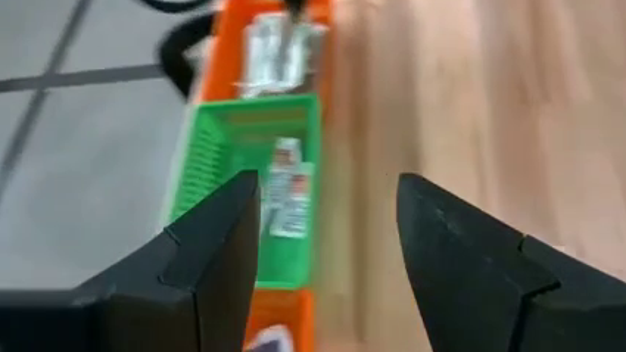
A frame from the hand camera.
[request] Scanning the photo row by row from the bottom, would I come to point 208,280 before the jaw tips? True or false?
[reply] True.
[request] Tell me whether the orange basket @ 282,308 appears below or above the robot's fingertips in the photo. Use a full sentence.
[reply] In the photo, the orange basket @ 282,308 is below the robot's fingertips.
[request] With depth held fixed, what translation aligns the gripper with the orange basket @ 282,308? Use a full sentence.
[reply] For a straight-on approach to the orange basket @ 282,308, shift the end effector 0.020 m to the left and 0.180 m down.
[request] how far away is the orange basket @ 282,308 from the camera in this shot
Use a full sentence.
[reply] In camera coordinates, the orange basket @ 282,308 has a depth of 0.325 m.
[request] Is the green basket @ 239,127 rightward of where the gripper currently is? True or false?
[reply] false
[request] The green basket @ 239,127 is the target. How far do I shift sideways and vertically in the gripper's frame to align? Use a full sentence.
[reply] To center the green basket @ 239,127 on the tool axis, the gripper moves 0.061 m to the left and 0.099 m down.
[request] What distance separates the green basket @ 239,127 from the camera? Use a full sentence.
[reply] The estimated depth of the green basket @ 239,127 from the camera is 0.421 m.
